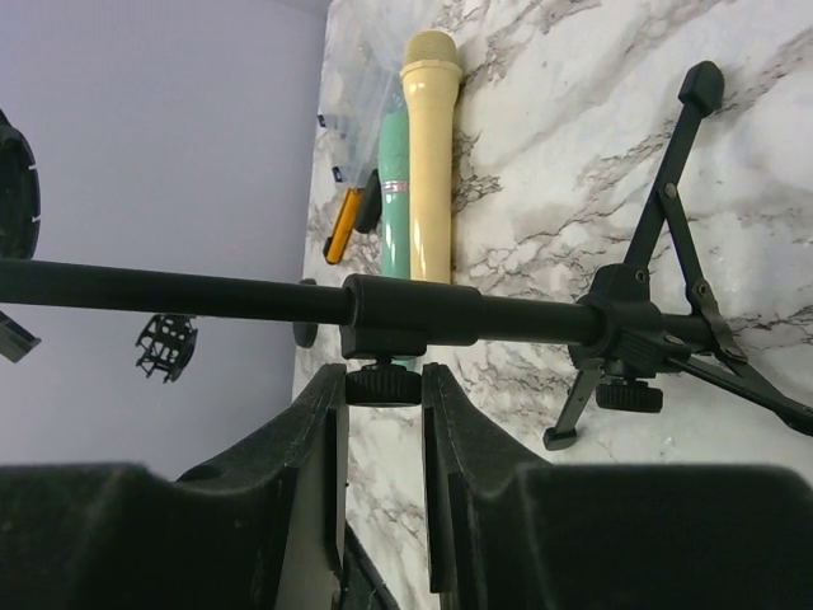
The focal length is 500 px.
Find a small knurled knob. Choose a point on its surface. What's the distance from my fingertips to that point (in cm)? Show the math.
Where the fingertips would meet: at (389, 373), depth ≈ 14.9 cm
Small knurled knob: at (384, 383), depth ≈ 13.4 cm
Ahead = object depth - fingertip depth = 13.4 - 14.9 = -1.5 cm
Right of the fingertips ≈ -0.1 cm
Down from the fingertips ≈ 0.1 cm
Total distance = sqrt(ahead^2 + right^2 + down^2) = sqrt((-1.5)^2 + (-0.1)^2 + 0.1^2) = 1.5 cm
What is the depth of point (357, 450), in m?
0.573
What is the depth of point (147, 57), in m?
0.753
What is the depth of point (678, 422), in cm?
21.9
